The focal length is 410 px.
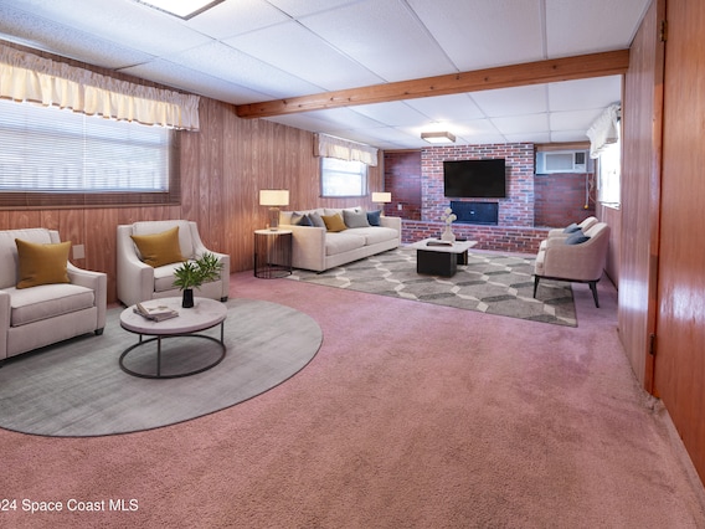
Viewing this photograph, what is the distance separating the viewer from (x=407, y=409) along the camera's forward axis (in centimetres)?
219

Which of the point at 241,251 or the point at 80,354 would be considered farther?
the point at 241,251

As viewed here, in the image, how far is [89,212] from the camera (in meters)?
4.17

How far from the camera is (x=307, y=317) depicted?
12.6ft

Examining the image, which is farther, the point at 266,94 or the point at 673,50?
the point at 266,94

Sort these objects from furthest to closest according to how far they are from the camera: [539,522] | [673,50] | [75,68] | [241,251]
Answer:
[241,251] → [75,68] → [673,50] → [539,522]

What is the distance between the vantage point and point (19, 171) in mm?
3651

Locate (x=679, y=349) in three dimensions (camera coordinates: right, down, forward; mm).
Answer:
(1449, 377, 1769)

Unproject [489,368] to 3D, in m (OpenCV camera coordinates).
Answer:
(0.90, 0.68, 2.68)

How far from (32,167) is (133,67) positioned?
1293 millimetres

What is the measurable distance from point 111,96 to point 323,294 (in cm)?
288

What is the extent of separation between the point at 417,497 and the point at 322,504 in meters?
0.36

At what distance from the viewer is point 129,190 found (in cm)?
452

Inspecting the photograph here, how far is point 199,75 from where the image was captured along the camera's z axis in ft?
13.9

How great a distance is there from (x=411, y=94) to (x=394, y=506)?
151 inches

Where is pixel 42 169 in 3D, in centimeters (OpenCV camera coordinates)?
(-275, -84, 380)

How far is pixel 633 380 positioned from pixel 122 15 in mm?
4129

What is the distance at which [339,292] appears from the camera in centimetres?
482

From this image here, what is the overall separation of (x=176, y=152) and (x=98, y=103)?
0.98 meters

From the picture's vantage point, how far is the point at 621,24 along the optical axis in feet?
9.32

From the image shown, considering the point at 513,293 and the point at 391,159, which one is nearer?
the point at 513,293

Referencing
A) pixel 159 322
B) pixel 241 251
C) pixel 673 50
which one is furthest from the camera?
pixel 241 251

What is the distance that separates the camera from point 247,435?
196 cm
